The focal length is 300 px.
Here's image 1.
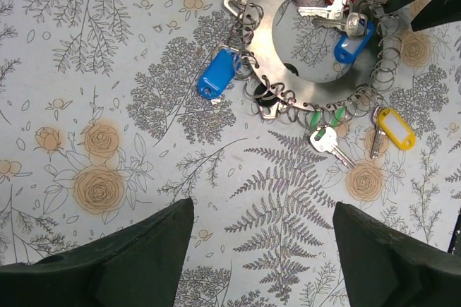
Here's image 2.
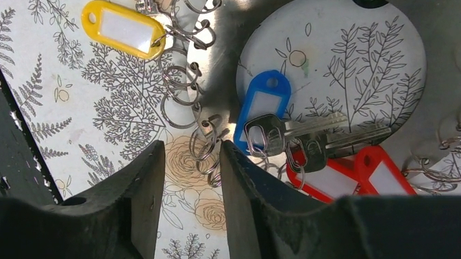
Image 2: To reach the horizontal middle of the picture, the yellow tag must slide right.
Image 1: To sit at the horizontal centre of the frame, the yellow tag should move left.
